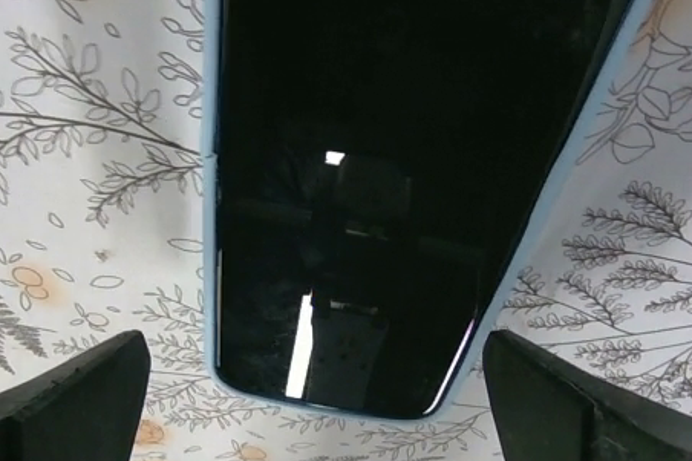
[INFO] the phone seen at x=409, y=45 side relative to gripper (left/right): right
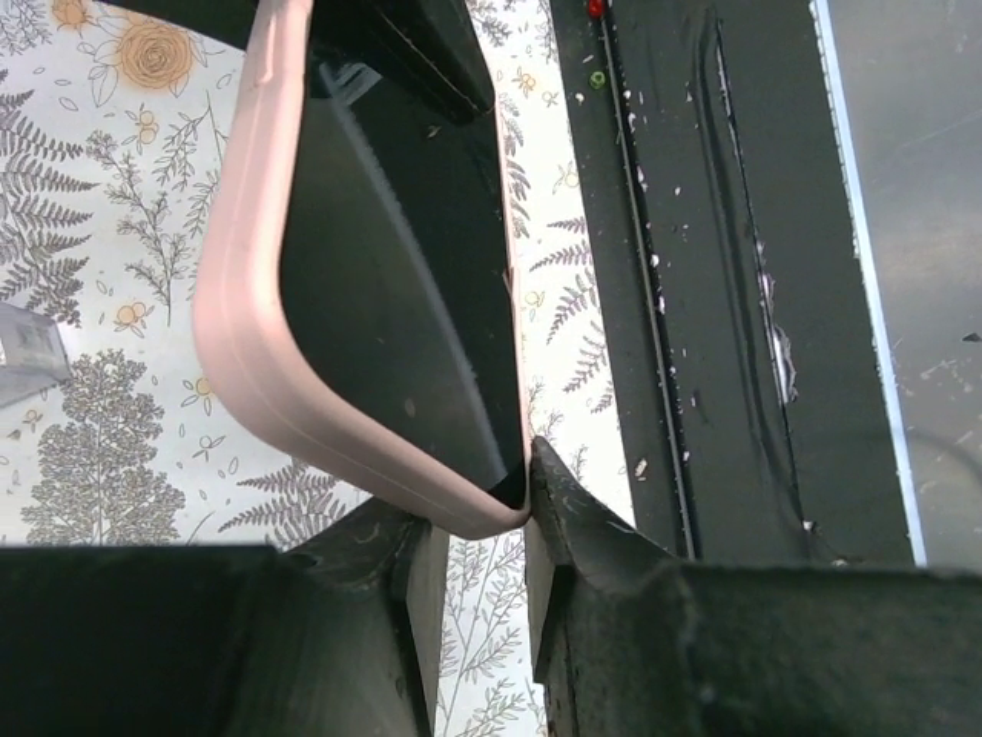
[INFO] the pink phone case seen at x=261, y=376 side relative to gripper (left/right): left
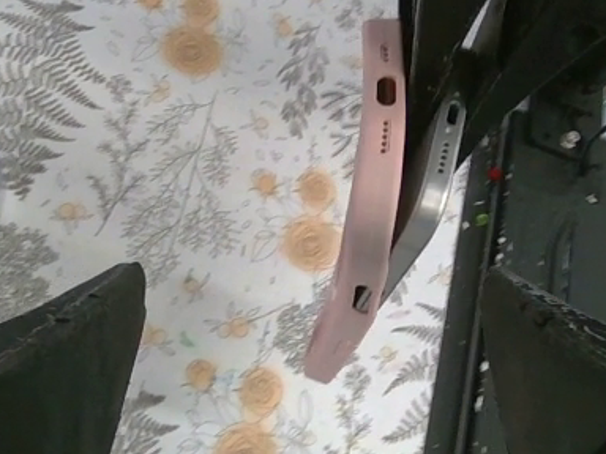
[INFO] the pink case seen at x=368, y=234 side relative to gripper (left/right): right
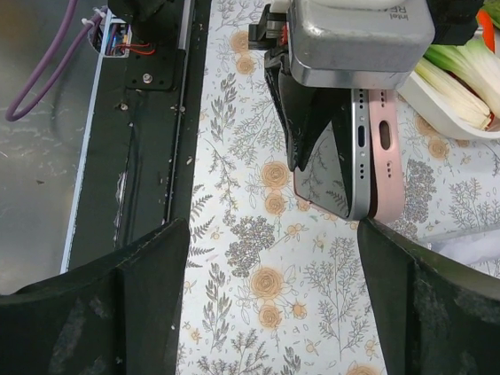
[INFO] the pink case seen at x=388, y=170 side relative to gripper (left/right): right
